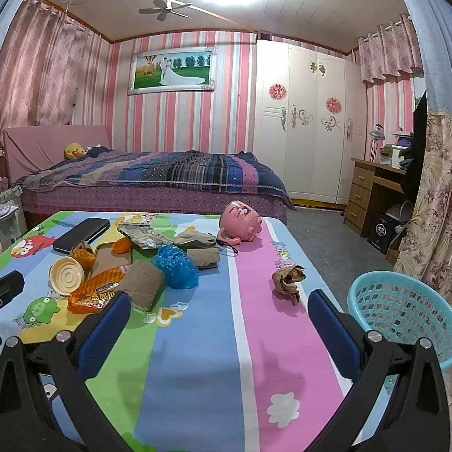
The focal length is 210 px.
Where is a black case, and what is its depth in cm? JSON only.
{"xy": [88, 229], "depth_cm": 43.4}
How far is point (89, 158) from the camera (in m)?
2.061
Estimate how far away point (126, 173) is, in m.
1.227
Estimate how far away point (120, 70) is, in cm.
245.3
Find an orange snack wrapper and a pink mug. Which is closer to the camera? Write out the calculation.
Orange snack wrapper: pixel (96, 291), depth ~ 26.9 cm
Pink mug: pixel (239, 222), depth ~ 43.8 cm
Compare the depths: 26.9 < 43.8
Answer: orange snack wrapper
